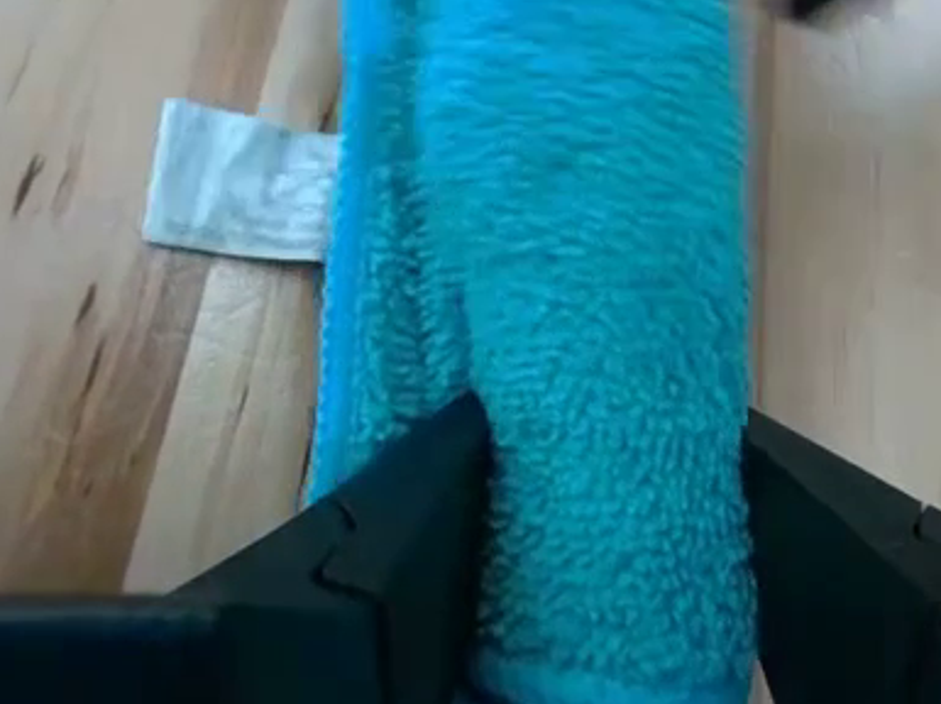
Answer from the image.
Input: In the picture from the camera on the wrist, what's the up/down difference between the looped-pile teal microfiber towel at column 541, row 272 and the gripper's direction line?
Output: 2.6 cm up.
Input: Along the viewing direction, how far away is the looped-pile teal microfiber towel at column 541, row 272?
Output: 9.8 cm.
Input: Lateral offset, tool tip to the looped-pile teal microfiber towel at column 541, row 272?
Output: 1.0 cm left.
